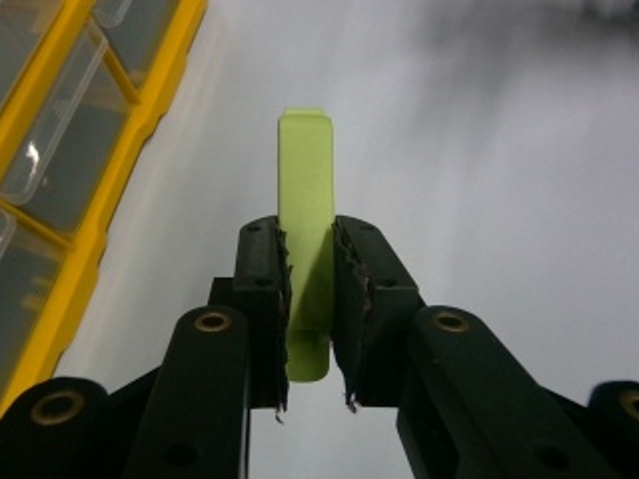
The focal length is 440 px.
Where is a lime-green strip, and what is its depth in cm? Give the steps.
Pixel: (304, 152)
Endpoints: (305, 110), (305, 380)
Span in the image = 380 - 110 = 270 px
Real span ≈ 6.4 cm
Depth = focal length · real span / span in the image = 440 · 6.4 / 270 = 10.4 cm
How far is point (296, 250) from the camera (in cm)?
10.4
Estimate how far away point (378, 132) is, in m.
0.325
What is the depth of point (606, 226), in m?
0.282
